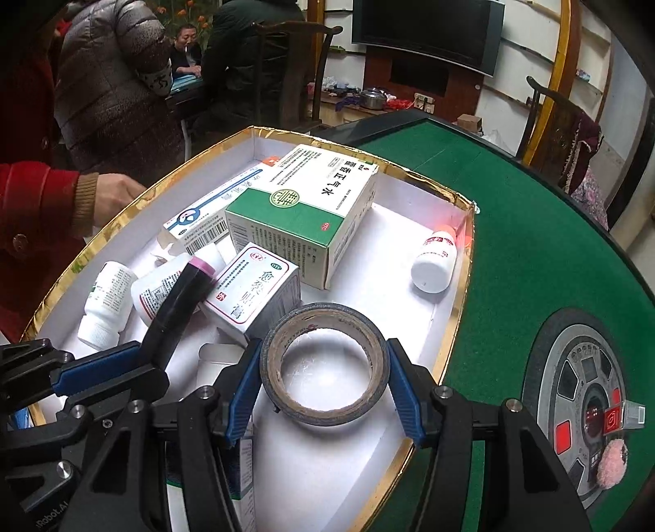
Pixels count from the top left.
(1) Please report the distance between the lens and point [378, 436].
A: 60 mm
B: 113 mm
Solution: B
(2) Please report the distance between the lens and point [502, 283].
A: 85 mm
B: 179 mm
Solution: B
(3) Please report the distance between the lens and point [452, 179].
A: 275 mm
B: 181 mm
C: 417 mm
D: 633 mm
Solution: A
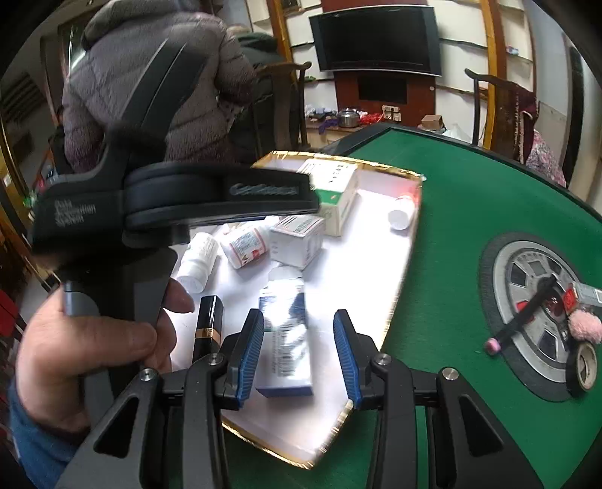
(4) Please report the distance between the lens and point [455, 209].
A: 58 mm
B: 261 mm
C: 123 mm
D: 27 mm
Solution: B
(5) Please report the distance between the lens and point [476, 381].
A: 65 mm
B: 118 mm
Solution: B
(6) Please report the distance between the lens and point [313, 86].
A: 2148 mm
B: 3771 mm
Solution: A
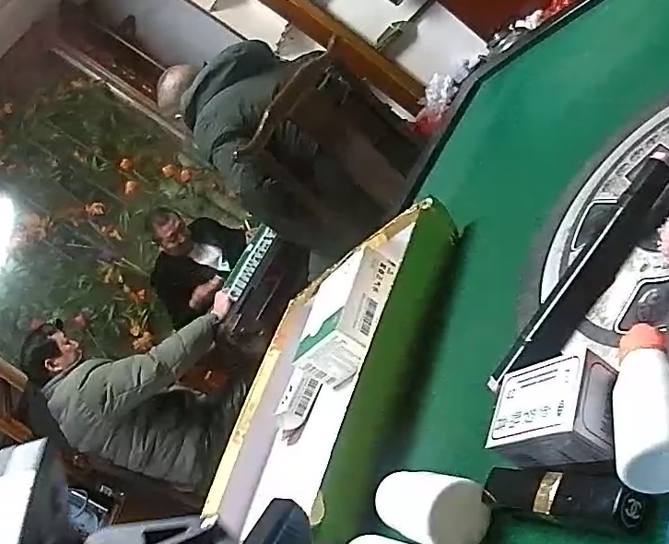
(7) Please report the distance between the lens and point [519, 153].
A: 215 mm
B: 439 mm
Solution: B
(8) Please report the distance between the lens and point [307, 388].
A: 496 mm
B: 762 mm
Solution: A
(9) Please report the distance between the lens and point [631, 163].
A: 153 mm
B: 278 mm
C: 84 mm
D: 46 mm
Solution: B
